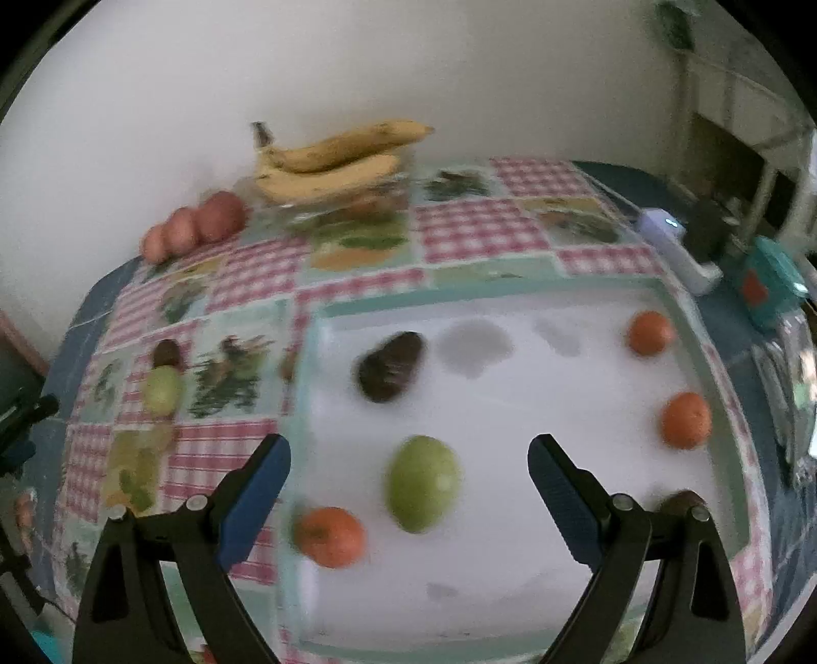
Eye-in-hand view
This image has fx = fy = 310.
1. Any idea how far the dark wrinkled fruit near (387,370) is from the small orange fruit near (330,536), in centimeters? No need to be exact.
10 cm
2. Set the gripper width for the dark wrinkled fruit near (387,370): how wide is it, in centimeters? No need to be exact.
The dark wrinkled fruit near (387,370): about 3 cm.
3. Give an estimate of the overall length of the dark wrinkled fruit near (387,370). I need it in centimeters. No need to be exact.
Around 5 cm, longest side.
